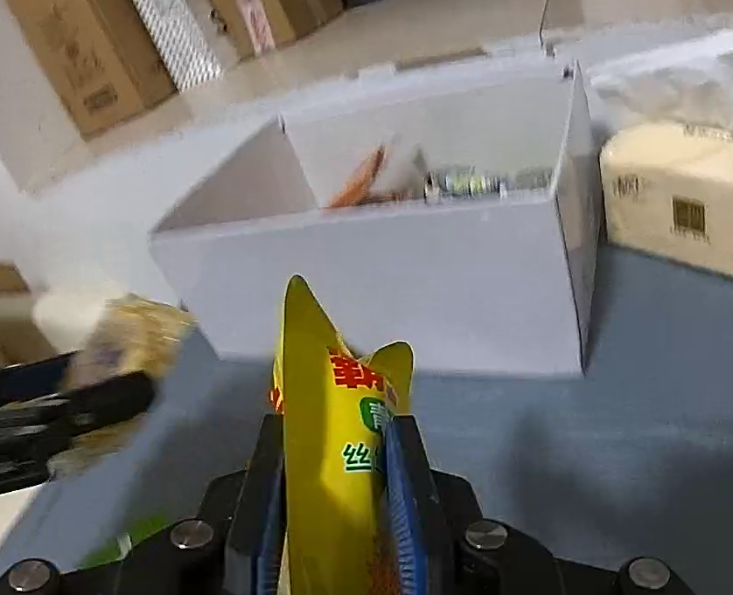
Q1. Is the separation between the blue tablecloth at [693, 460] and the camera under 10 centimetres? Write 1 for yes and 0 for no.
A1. 0

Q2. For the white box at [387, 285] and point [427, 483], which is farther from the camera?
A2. white box at [387, 285]

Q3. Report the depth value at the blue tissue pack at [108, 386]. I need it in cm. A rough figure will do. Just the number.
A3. no blue tissue pack visible

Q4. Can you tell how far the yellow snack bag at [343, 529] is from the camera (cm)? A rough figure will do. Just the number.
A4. 10

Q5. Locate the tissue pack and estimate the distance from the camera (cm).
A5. [702, 206], 28 centimetres

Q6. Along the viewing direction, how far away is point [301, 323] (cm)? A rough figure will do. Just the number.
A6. 12

